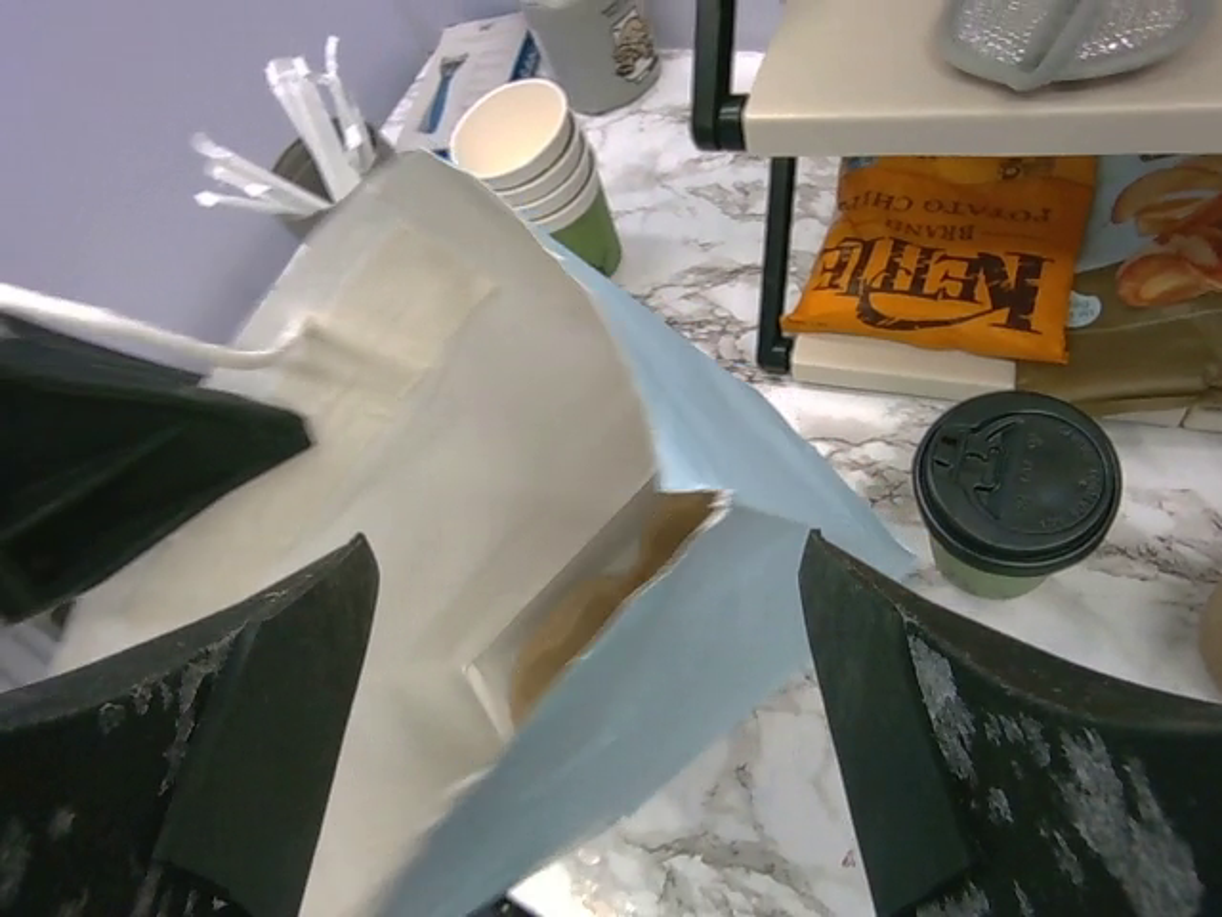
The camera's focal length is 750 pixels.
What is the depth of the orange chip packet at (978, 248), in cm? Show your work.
Actual size ≈ 14.9 cm
Endpoints: (829, 230), (1076, 261)
Size in pixels = sqrt((1076 - 829)^2 + (261 - 230)^2) = 249 px
Distance from the camera = focal length * actual size / size in pixels = 750 * 14.9 / 249 = 44.9 cm
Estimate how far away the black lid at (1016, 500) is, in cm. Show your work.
Actual size ≈ 8.6 cm
Endpoints: (1016, 392), (1016, 574)
Size in pixels = 574 - 392 = 182 px
Distance from the camera = focal length * actual size / size in pixels = 750 * 8.6 / 182 = 35.4 cm
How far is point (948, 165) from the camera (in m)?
0.51
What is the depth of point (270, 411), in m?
0.21
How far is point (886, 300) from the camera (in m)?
0.47
